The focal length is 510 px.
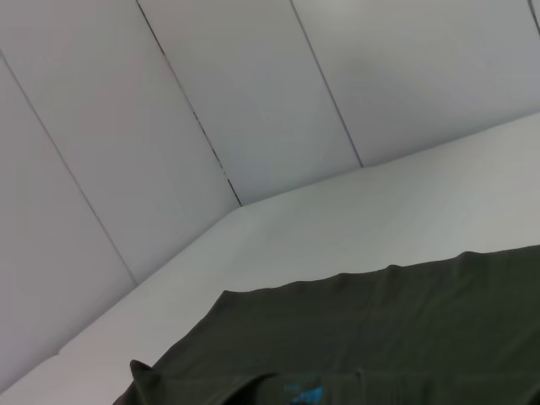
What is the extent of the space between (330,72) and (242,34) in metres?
0.219

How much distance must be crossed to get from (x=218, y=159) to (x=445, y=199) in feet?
2.388

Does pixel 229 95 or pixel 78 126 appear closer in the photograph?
pixel 78 126

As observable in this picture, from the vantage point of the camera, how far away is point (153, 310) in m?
0.868

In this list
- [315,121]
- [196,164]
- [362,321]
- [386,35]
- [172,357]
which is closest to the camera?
[362,321]

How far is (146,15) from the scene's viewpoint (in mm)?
1234

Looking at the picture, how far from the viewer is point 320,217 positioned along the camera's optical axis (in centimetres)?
91.7

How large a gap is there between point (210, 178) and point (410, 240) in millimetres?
753

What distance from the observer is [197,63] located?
1.211 metres

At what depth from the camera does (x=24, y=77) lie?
0.996 metres

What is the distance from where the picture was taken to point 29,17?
1027 mm

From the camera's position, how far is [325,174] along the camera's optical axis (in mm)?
1158

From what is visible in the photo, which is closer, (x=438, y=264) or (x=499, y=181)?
(x=438, y=264)

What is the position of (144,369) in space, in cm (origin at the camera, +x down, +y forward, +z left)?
(19.8, 62.1, 15.7)

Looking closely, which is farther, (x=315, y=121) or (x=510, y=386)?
(x=315, y=121)

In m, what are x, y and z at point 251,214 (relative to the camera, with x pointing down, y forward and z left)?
(0.023, 1.193, 0.054)

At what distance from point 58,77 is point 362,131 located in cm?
63.0

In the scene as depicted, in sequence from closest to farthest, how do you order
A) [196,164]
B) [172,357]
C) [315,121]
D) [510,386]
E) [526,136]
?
[510,386], [172,357], [526,136], [315,121], [196,164]

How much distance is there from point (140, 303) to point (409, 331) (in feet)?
2.035

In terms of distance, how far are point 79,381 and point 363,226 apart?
457 mm

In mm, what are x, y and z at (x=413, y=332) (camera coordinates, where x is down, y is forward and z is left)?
(110, 446, -121)

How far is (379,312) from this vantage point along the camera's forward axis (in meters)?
0.504

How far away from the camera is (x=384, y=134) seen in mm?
1036
